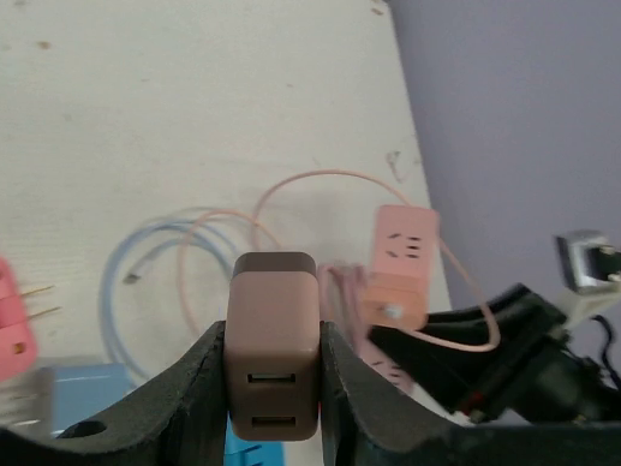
Say the depth of the spot at <94, 380>. (in centimetres)
25.2 centimeters
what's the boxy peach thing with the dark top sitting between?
It's between the two black gripper fingers at the bottom of the view.
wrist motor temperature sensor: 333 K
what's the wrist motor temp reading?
The wrist motor temperature reads 333 K.
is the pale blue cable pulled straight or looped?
loosely looped
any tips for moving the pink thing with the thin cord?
Keep the cord from snagging
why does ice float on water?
Ice is less dense than liquid water, so it floats.
